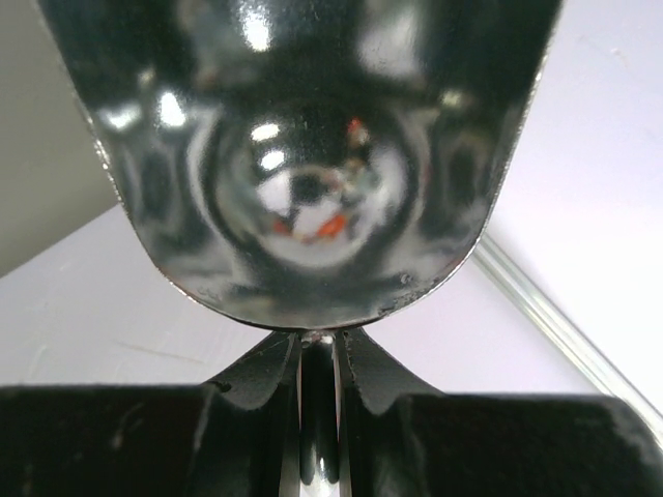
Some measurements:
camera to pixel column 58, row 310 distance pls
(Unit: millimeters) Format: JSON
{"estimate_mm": 450}

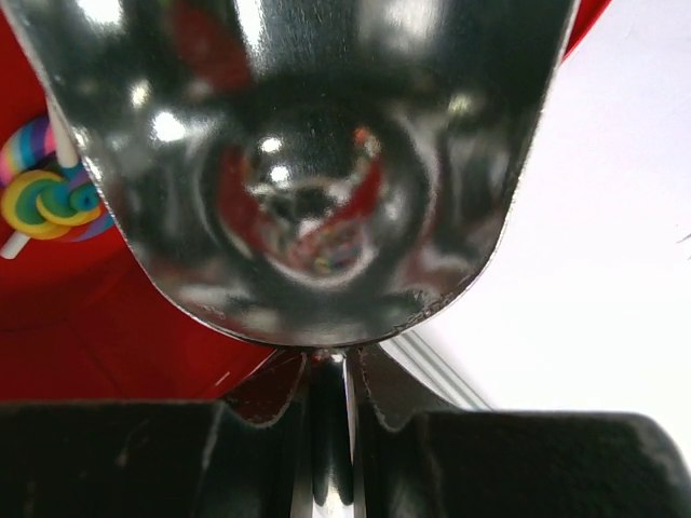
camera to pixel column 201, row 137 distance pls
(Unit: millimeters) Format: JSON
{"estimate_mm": 65}

